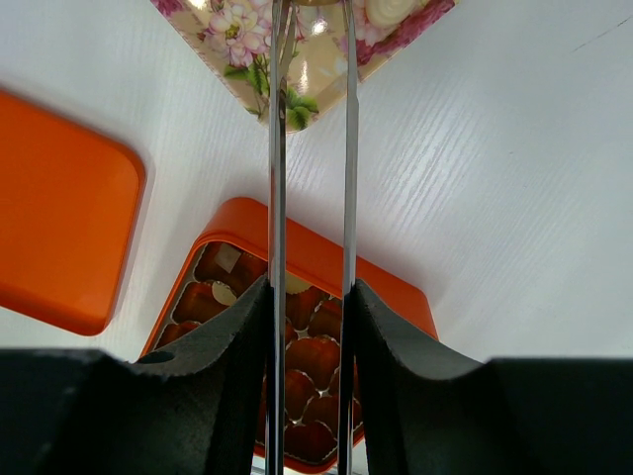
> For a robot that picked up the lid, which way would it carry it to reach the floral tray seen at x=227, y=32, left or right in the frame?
Right
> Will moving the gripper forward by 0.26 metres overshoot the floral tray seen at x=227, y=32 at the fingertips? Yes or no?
Yes
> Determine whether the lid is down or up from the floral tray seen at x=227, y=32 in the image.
Down
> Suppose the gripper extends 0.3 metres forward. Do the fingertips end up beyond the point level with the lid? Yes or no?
Yes
